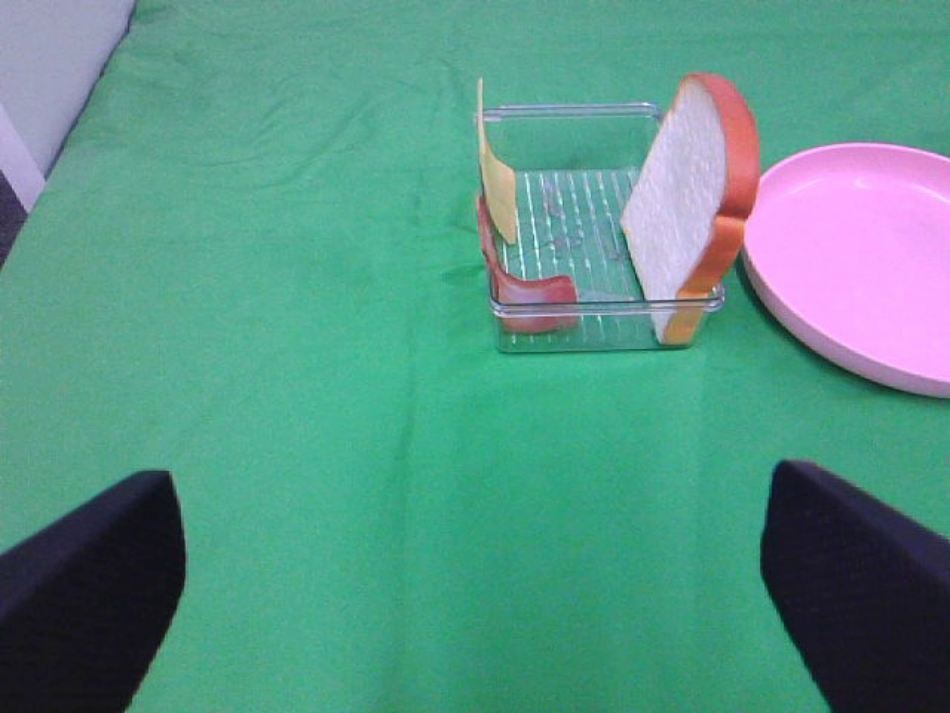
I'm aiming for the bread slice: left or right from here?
Right
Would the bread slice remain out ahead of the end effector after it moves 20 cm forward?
Yes
